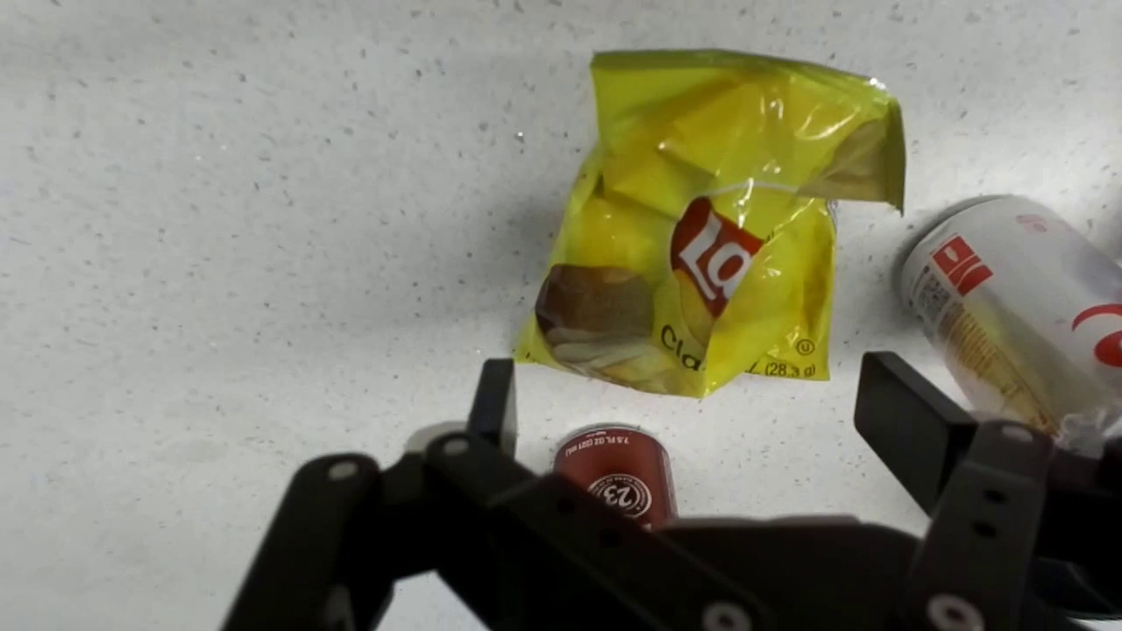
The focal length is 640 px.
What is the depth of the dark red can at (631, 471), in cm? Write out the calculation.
Physical span ≈ 5.4 cm
Edges: (573, 434), (674, 498)
Span in the image = sqrt((674 - 573)^2 + (498 - 434)^2) = 120 px
Depth = focal length * physical span / span in the image = 640 * 5.4 / 120 = 28.8 cm
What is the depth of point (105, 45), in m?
0.192
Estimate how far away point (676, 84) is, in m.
0.150
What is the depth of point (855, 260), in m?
0.243
